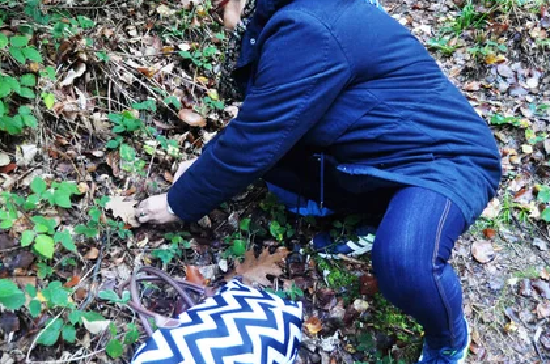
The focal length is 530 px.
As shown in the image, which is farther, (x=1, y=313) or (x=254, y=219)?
(x=254, y=219)

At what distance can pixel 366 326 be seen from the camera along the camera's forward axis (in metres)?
2.83

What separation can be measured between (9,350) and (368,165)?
172 cm

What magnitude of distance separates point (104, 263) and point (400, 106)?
5.20 ft

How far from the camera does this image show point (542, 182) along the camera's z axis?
3839mm

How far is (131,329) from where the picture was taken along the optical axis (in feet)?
7.52

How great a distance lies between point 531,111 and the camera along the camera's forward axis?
427 centimetres

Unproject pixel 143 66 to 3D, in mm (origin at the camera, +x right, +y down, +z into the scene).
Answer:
(-848, -747, 3318)

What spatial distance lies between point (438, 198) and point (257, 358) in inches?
39.4

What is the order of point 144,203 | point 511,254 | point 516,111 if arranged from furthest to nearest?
point 516,111
point 511,254
point 144,203

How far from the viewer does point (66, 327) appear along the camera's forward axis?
217 centimetres

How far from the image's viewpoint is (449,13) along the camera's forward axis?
16.7ft

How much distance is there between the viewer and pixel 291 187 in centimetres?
293

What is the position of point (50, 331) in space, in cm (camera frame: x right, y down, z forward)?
(-94, 63, 216)

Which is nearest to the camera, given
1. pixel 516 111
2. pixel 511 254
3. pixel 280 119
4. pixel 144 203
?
pixel 280 119

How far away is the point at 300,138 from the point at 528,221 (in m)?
2.10

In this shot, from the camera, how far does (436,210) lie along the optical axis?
2252mm

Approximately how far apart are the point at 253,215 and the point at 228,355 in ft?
3.69

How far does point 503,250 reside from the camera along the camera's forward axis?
3.46 meters

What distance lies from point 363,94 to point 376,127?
0.16 m

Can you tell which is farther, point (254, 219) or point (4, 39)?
point (254, 219)

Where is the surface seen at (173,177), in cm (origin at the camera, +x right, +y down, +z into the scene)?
(-59, -3, 302)
